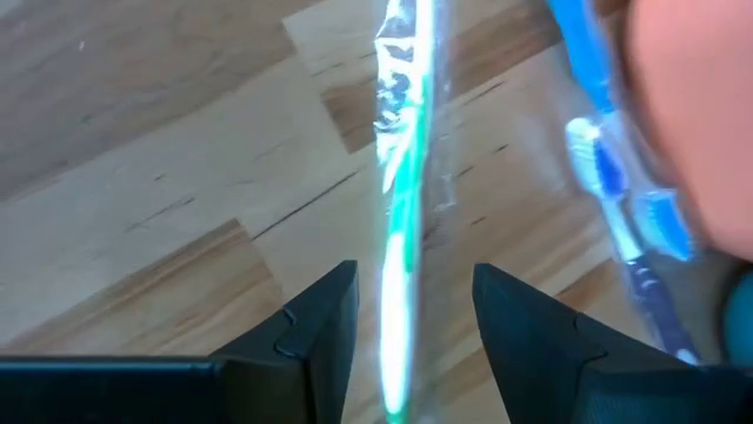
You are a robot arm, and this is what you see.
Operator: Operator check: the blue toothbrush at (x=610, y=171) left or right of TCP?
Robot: right
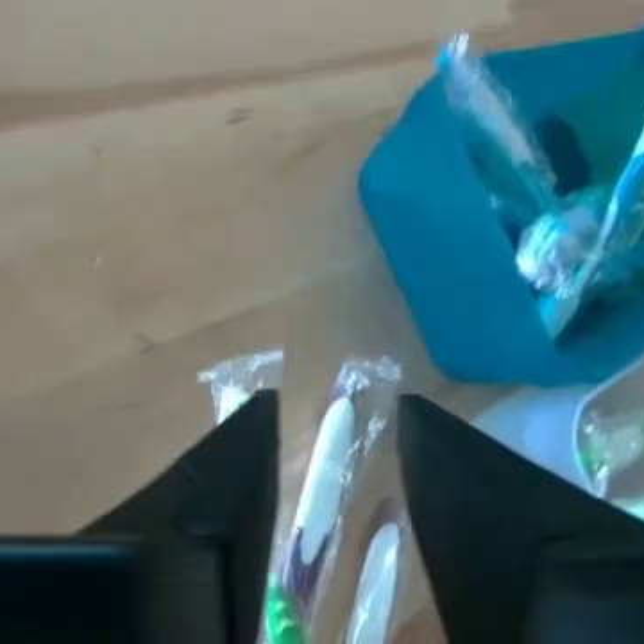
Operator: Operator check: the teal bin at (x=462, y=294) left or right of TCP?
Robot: right
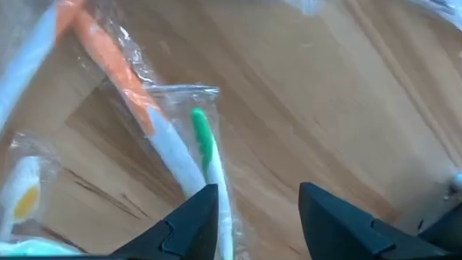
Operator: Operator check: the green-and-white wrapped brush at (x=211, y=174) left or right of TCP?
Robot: left
